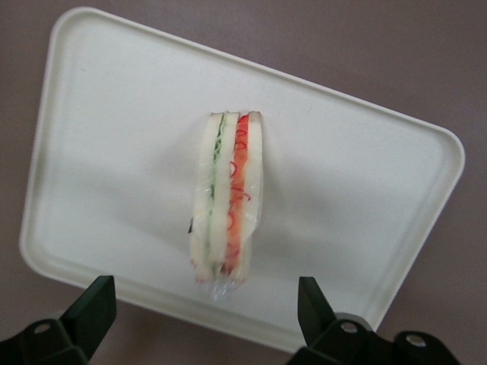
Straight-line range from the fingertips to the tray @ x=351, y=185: 189 mm.
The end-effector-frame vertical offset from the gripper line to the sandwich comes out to 28 mm up.
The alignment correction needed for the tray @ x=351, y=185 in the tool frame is 127 mm right and 26 mm up.
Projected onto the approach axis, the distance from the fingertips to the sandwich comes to 78 mm.
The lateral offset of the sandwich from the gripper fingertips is 8 mm right.
